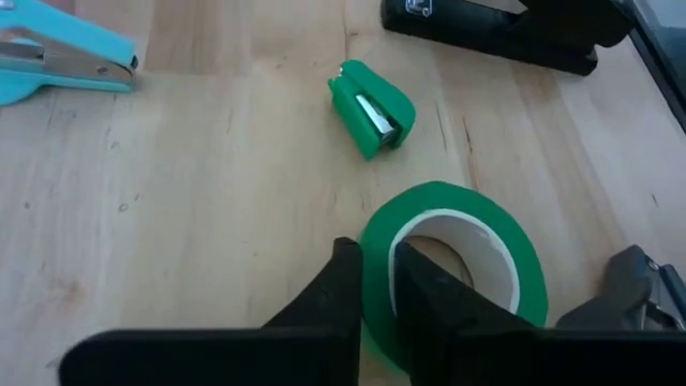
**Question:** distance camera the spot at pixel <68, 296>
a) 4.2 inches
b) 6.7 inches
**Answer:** a

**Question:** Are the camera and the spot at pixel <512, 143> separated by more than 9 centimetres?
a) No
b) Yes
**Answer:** b

